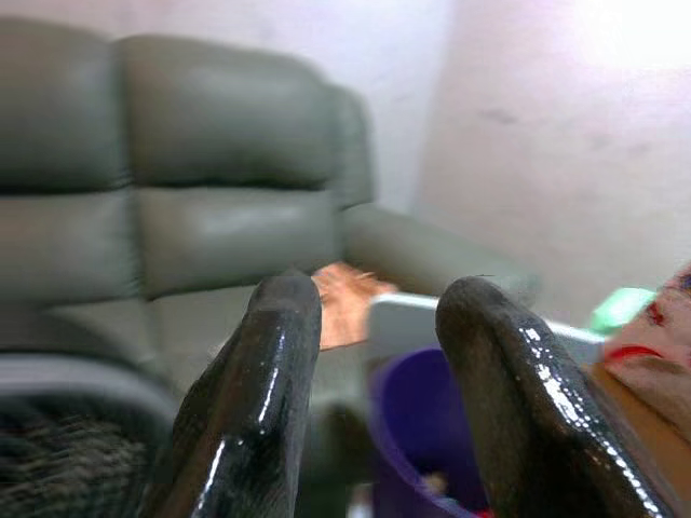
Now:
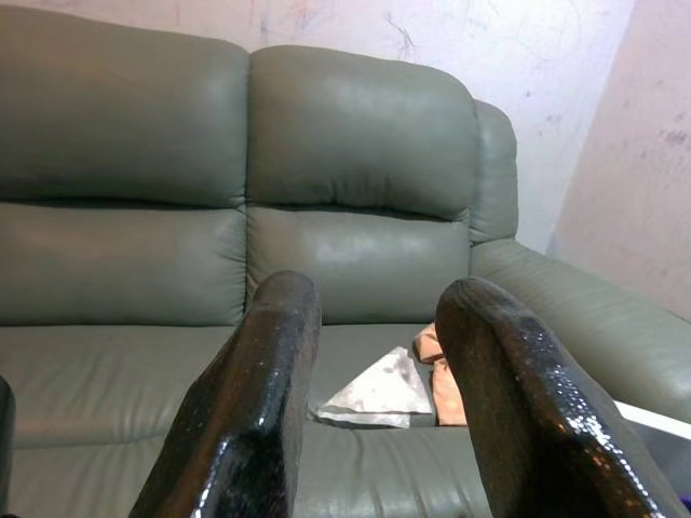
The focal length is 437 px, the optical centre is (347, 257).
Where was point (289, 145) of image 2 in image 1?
[166, 130]
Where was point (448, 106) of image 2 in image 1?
[307, 91]
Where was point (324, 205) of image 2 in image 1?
[204, 183]
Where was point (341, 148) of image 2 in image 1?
[215, 131]
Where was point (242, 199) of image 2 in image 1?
[124, 181]
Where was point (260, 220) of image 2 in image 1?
[146, 200]
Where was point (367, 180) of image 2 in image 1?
[242, 159]
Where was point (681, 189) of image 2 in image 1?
[495, 155]
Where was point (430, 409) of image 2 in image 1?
hidden
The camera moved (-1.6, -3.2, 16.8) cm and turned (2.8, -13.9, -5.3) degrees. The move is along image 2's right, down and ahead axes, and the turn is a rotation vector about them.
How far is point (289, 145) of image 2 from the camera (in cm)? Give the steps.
In image 1: (166, 130)
Lens distortion: small
With the camera's turn undone = (166, 130) rotated by (-2.8, 13.9, 5.3) degrees = (293, 150)
Shift in y = 150 - 145 = 5 px, too small to triangulate
Depth ≈ 89.8 cm
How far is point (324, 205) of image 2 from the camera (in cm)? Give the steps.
In image 1: (204, 183)
Lens distortion: small
With the camera's turn undone = (204, 183) rotated by (-2.8, 13.9, 5.3) degrees = (321, 200)
Shift in y = 200 - 205 = -5 px, too small to triangulate
Depth ≈ 97.8 cm
